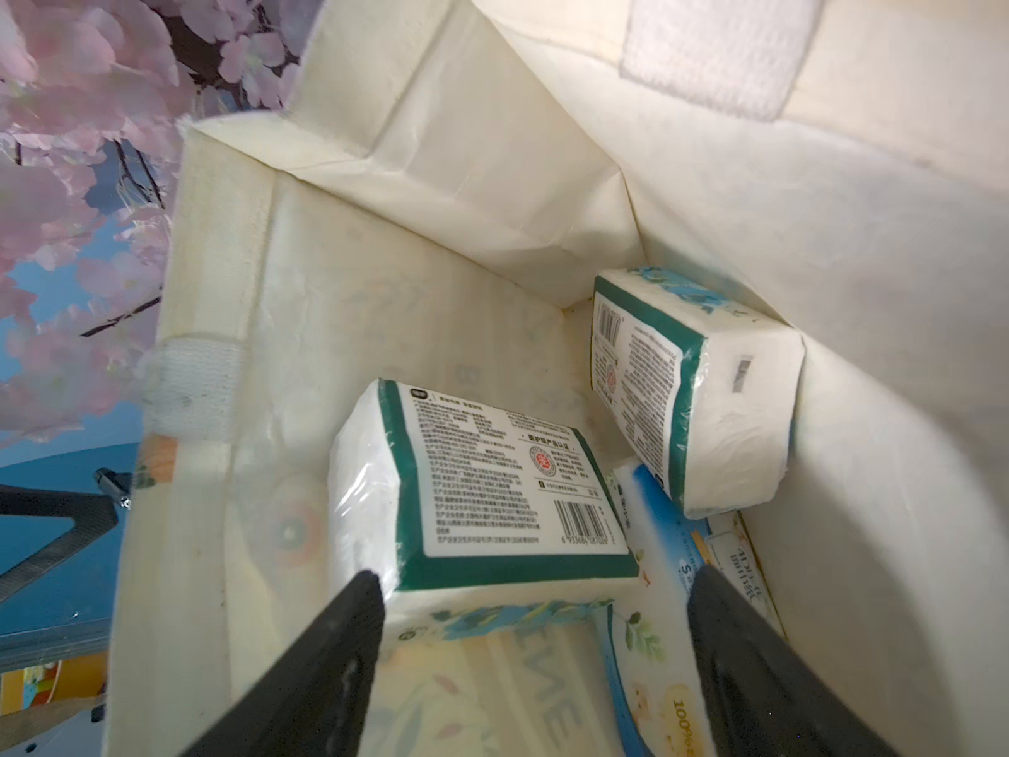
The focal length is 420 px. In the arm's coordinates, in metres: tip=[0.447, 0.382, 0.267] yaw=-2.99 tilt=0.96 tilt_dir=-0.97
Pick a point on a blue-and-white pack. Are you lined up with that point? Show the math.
Blue-and-white pack: at (660, 589)
Spot straight below the gripper: (676, 572)
Gap right in the picture ≈ -0.009 m
Gap up in the picture ≈ -0.008 m
Picture right, in the arm's axes = (cos(yaw), sin(yaw)) = (cos(-2.99), sin(-2.99)) = (-0.989, -0.151)
Picture up, in the arm's axes = (-sin(yaw), cos(yaw)) = (0.151, -0.989)
Move = gap right · picture right + gap up · picture up = -0.009 · (-0.989, -0.151) + (-0.008) · (0.151, -0.989) = (0.008, 0.009) m
Goal = tip + move = (0.447, 0.382) + (0.008, 0.009) = (0.455, 0.391) m
Distance to move = √(0.008² + 0.009²) = 0.012 m
Lined up (within 0.02 m)? 0.012 < 0.02, so yes
